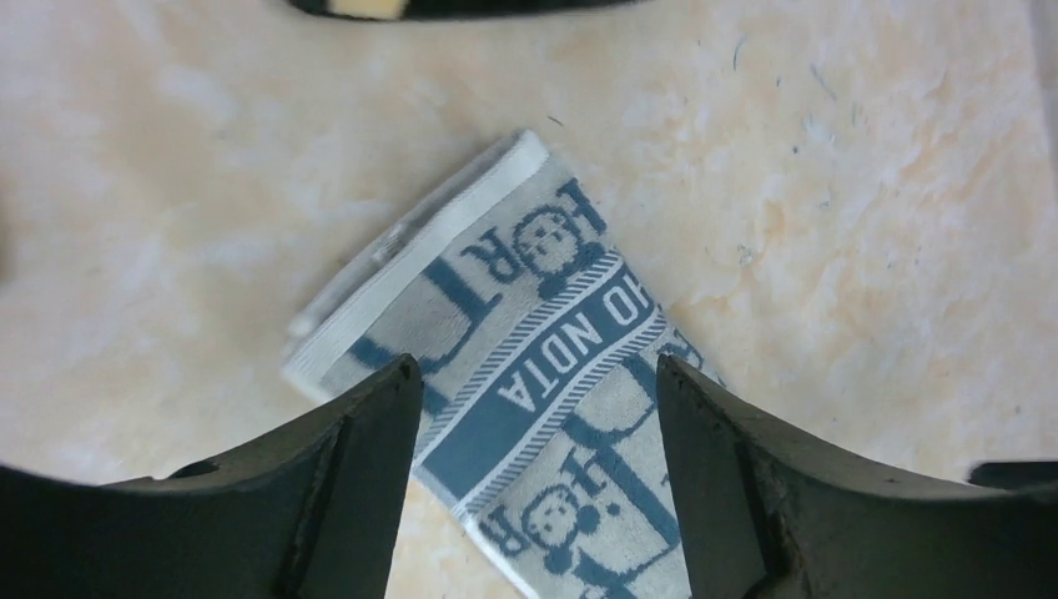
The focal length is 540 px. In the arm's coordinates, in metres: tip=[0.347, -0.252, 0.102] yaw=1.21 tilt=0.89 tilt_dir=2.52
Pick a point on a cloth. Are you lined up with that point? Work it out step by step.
Cloth: at (494, 287)
Where the gripper would land if lowered vertically: (482, 343)
Error right in the picture ≈ 0.005 m
Error up in the picture ≈ 0.023 m
Picture right, in the arm's axes = (cos(yaw), sin(yaw)) = (cos(1.21), sin(1.21)) = (0.353, 0.936)
Picture up, in the arm's axes = (-sin(yaw), cos(yaw)) = (-0.936, 0.353)
Move = error right × picture right + error up × picture up = 0.005 × (0.353, 0.936) + 0.023 × (-0.936, 0.353) = (-0.020, 0.013) m
Target = tip + move = (0.347, -0.252) + (-0.020, 0.013) = (0.327, -0.239) m
Distance to move = √((-0.020)² + 0.013²) = 0.024 m
Lined up (within 0.02 m)? 0.024 ≥ 0.02, so no
